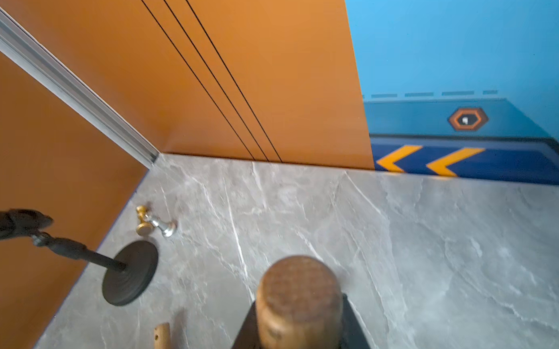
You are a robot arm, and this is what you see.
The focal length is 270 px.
Input: Could you check if the spot at <95, 99> is closer to the camera than 50 centimeters? Yes or no?
Output: no
Input: From the viewpoint of this shot, is the spot at <356, 90> under 70 centimeters away? Yes or no?
Output: yes
Input: Distance from the spot at <305, 104> to the spot at <95, 99>, in cm? Roughly is fine.
Output: 51 centimeters
Input: For the spot at <484, 90> and the spot at <171, 74>, whose distance to the camera is larger?
Output: the spot at <171, 74>
Input: Could you work out the distance between the spot at <484, 90> and the spot at <171, 74>, in cm? Roughly is fine.
Output: 47 centimeters
Input: Which is farther out, the spot at <110, 335> or the spot at <305, 104>?
Output: the spot at <110, 335>
Input: I'd like to know the distance between the spot at <540, 19> and the spot at <356, 90>. Give it in cm. Roughly is fine.
Output: 20 centimeters
